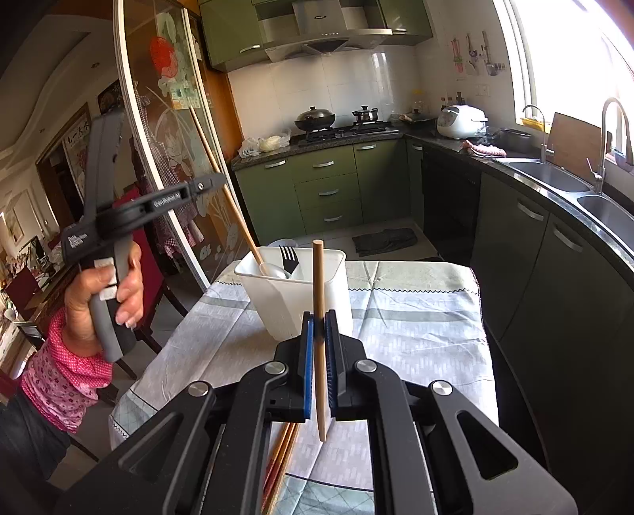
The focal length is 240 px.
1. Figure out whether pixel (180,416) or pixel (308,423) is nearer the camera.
pixel (180,416)
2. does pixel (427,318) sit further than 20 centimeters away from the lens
Yes
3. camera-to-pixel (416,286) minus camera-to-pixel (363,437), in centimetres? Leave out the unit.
19.2
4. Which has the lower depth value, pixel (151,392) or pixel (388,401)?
pixel (388,401)
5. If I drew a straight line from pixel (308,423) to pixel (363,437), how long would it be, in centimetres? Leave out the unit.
7.6
